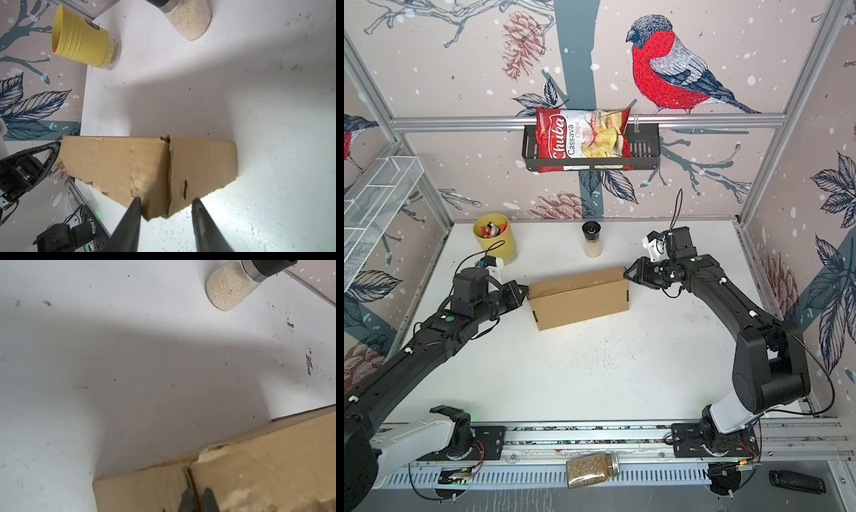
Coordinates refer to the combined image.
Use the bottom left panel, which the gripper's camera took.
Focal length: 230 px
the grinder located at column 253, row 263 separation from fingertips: 29.3 centimetres
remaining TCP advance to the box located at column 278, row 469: 2.5 centimetres
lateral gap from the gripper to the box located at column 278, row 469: right by 4.5 centimetres
